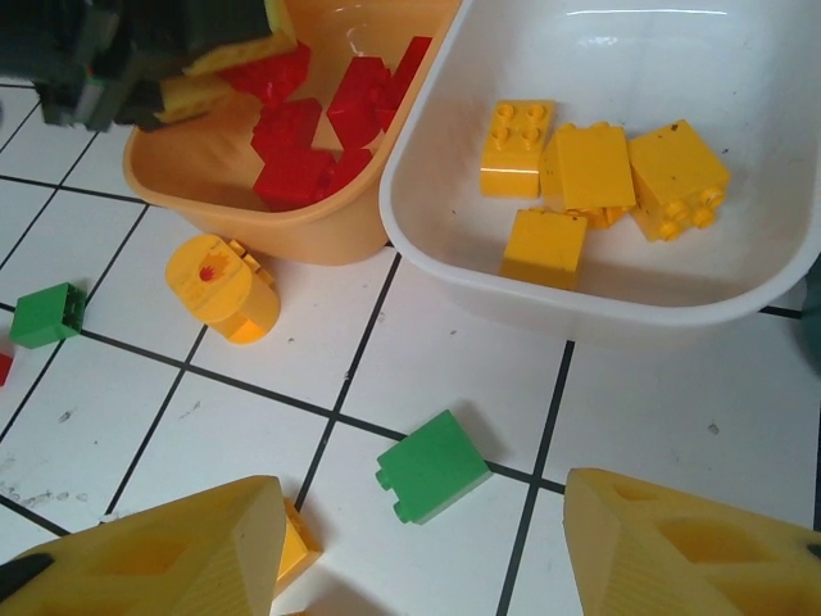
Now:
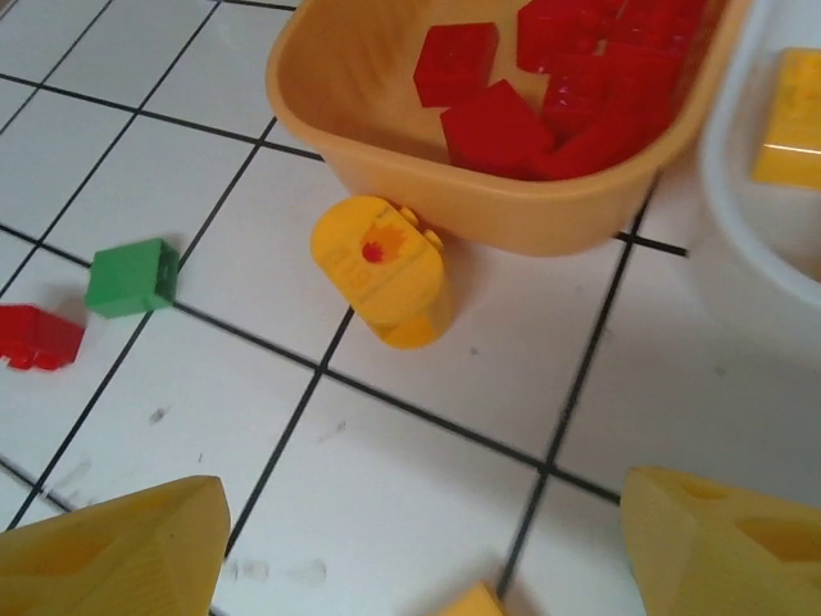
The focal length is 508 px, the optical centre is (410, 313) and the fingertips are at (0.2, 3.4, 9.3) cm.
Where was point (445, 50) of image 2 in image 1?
[273, 123]
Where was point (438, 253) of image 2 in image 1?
[250, 270]
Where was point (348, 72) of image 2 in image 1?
[202, 146]
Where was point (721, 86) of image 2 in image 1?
[404, 125]
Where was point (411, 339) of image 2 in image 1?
[246, 336]
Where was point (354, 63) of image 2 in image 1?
[207, 139]
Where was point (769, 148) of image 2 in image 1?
[482, 171]
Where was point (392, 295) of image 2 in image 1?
[217, 302]
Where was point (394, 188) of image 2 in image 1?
[225, 227]
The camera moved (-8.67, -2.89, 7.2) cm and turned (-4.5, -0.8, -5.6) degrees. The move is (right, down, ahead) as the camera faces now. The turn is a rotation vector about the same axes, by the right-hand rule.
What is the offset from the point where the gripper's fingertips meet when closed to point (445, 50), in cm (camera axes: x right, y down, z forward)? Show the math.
In image 1: (273, 123)
Lens distortion: small
With the camera's turn undone = (273, 123) rotated by (4.5, 0.8, 5.6) degrees = (298, 64)
Disparity in x = 298 - 445 = -147 px
Pixels from centre = 298 - 410 = -112 px
Depth = (focal length × move right - pixels from centre × move ahead) / disparity = (508 × (-8.67) - (-112) × 7.2) / (-147) = (-4404.36 - (-806.4)) / (-147) = -3597.96 / (-147) = 24.5 cm
Right of the camera = (x - centre x) × depth / focal length = (445 - 410) × 24.5 / 508 = 1.7 cm
Down from the camera = (y - centre y) × depth / focal length = (50 - 313) × 24.5 / 508 = -12.7 cm
Offset = (right, down, depth) - fingertips = (1.7, -12.7, 24.5) - (0.2, 3.4, 9.3) = (1.5, -16.1, 15.2) cm
Is that point where the fingertips would close? no
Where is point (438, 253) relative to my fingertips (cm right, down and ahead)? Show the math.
In image 1: (250, 270)
Lens distortion: small
With the camera's turn undone = (250, 270) rotated by (4.5, 0.8, 5.6) degrees = (263, 215)
Disparity in x = 263 - 438 = -175 px
Pixels from centre = 263 - 410 = -147 px
Depth = (focal length × move right - pixels from centre × move ahead) / disparity = (508 × (-8.67) - (-147) × 7.2) / (-175) = (-4404.36 - (-1058.4)) / (-175) = -3345.96 / (-175) = 19.1 cm
Right of the camera = (x - centre x) × depth / focal length = (438 - 410) × 19.1 / 508 = 1.1 cm
Down from the camera = (y - centre y) × depth / focal length = (253 - 313) × 19.1 / 508 = -2.3 cm
Offset = (right, down, depth) - fingertips = (1.1, -2.3, 19.1) - (0.2, 3.4, 9.3) = (0.9, -5.7, 9.8) cm
Is that point where the fingertips would close? no
